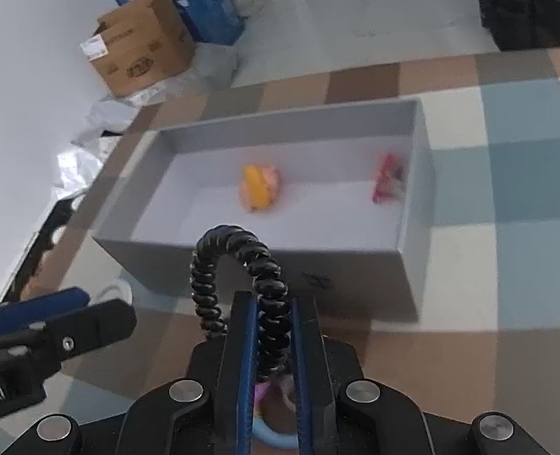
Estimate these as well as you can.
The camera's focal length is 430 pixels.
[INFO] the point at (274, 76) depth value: 47.4 inches
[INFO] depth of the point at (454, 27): 41.0 inches
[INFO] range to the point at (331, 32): 49.0 inches
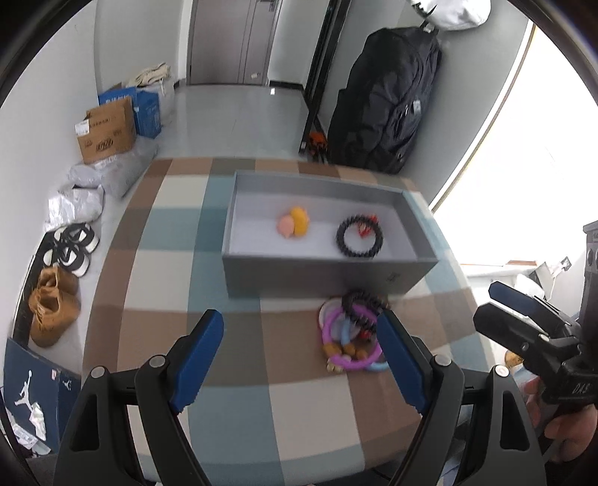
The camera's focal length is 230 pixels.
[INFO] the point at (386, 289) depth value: 8.2 inches
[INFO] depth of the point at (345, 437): 5.3 inches
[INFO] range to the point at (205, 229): 9.0 inches
